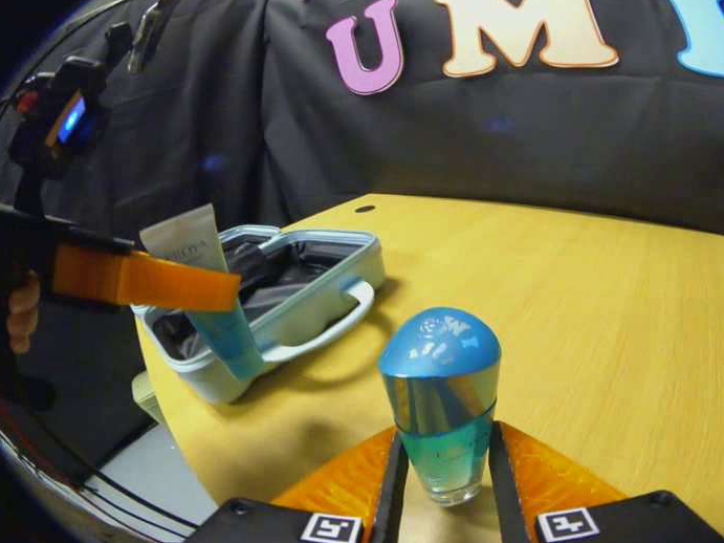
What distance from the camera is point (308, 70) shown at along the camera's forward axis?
0.908 m

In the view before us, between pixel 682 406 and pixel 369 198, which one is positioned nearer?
pixel 682 406

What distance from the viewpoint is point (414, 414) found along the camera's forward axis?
101 millimetres

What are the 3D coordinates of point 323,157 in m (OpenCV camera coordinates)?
(-0.147, -0.427, 1.072)

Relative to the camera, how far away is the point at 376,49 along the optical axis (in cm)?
70.9

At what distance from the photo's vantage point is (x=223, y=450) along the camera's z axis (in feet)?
0.923

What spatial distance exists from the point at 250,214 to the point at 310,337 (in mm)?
944

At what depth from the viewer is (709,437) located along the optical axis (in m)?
0.125

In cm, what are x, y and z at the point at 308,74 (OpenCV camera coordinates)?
(-22.1, -71.3, 91.7)

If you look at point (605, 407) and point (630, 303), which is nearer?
point (605, 407)

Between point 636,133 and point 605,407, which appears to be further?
point 636,133

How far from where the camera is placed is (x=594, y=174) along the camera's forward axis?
20.96 inches

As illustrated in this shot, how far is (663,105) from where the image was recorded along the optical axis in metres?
0.356

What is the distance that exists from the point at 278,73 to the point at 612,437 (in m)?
1.382

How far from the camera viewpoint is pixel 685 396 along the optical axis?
173 mm

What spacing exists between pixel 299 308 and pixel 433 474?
10.94 inches

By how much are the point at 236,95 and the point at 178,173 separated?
36.9cm

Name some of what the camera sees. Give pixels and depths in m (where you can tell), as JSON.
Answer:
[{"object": "tube", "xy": [195, 256]}, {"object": "open pale-blue suitcase", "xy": [366, 264], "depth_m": 0.453}, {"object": "teal bottle", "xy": [440, 409], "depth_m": 0.096}]
